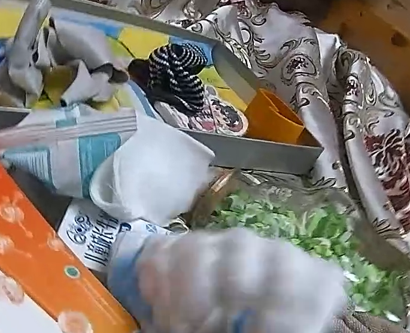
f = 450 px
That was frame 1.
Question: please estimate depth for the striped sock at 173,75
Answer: 14.5 in from the camera.

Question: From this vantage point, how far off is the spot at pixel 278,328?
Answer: 5.2 in, roughly.

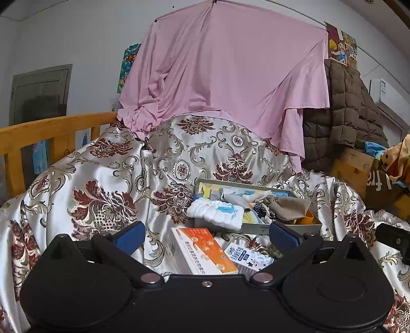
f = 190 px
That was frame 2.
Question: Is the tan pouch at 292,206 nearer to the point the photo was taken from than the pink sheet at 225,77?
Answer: Yep.

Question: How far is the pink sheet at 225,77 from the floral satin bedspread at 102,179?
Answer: Roughly 39.1 in.

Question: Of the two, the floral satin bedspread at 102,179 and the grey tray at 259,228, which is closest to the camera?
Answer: The floral satin bedspread is the nearer one.

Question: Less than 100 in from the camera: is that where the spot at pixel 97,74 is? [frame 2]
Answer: Yep.

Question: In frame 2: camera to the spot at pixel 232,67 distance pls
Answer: It's 42.7 in away.

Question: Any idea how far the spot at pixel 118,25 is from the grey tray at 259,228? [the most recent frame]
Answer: About 60.4 in.

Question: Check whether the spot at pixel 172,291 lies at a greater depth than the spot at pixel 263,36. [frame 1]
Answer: Nope.

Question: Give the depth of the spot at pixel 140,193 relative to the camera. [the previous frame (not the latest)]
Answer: 10.0 in from the camera.

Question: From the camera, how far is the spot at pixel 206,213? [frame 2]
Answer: Maybe 15.1 in.

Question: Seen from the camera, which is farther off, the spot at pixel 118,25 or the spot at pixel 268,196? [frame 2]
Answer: The spot at pixel 118,25 is deeper.

